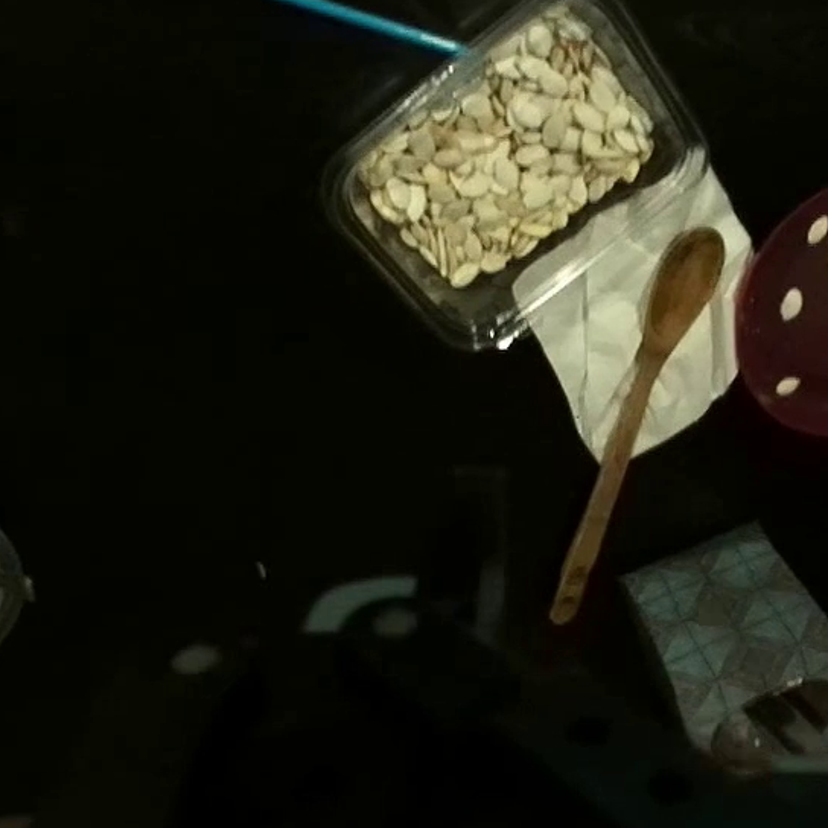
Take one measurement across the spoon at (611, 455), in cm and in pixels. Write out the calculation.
True size ≈ 26.3 cm
Opposite edges: (558, 580), (709, 227)
Size in pixels = √((709 − 558)² + (580 − 227)²) = 384 px
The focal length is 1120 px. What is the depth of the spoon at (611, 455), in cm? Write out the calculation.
Distance from the camera = focal length × true size ÷ size in pixels = 1120 × 26.3 ÷ 384 = 76.7 cm
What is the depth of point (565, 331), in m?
0.69
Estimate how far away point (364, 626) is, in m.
0.12
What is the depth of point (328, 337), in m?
0.66
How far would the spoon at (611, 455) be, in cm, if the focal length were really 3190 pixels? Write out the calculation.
Distance from the camera = focal length × true size ÷ size in pixels = 3190 × 26.3 ÷ 384 = 218.5 cm
